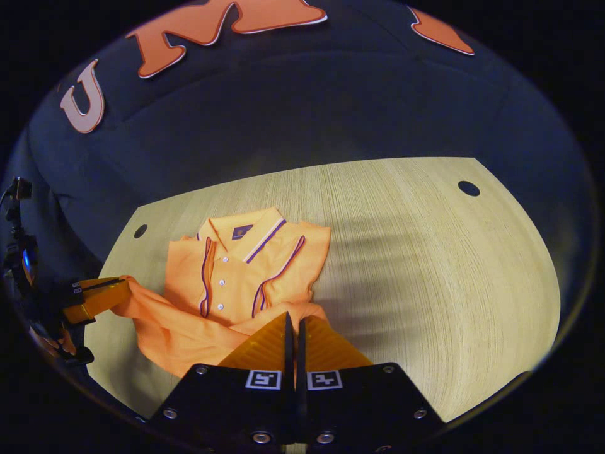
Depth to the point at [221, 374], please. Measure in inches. 2.3in
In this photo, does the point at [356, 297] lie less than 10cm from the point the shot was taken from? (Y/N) N
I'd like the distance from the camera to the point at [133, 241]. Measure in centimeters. 40.0cm
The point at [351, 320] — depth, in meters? 0.214m
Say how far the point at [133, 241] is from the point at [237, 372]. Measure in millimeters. 542mm
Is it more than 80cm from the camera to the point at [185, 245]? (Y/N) N
